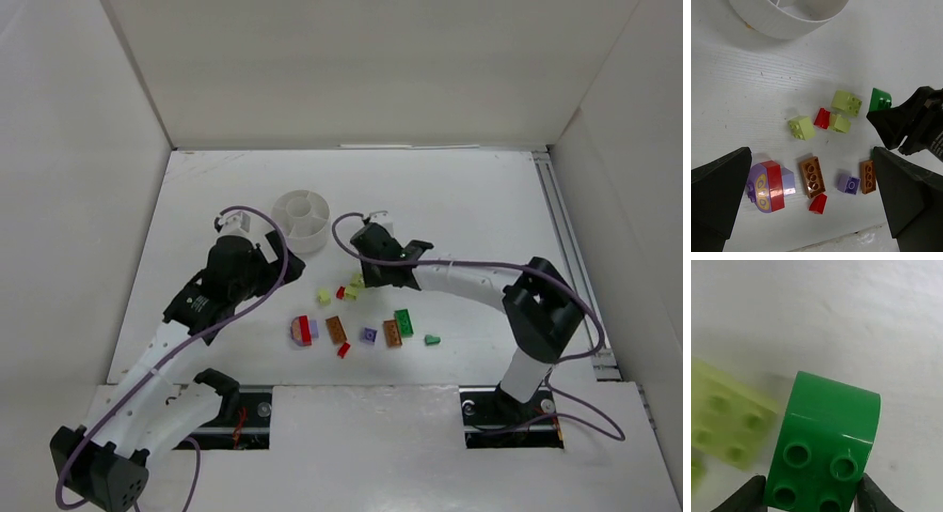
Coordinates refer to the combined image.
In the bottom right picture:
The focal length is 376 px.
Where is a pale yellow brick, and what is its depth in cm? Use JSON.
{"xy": [721, 425], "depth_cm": 16.2}
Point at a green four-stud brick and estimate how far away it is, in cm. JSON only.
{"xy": [823, 449], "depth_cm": 12.4}
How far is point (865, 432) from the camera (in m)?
0.13
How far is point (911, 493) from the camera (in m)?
0.19
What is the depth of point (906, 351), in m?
0.17
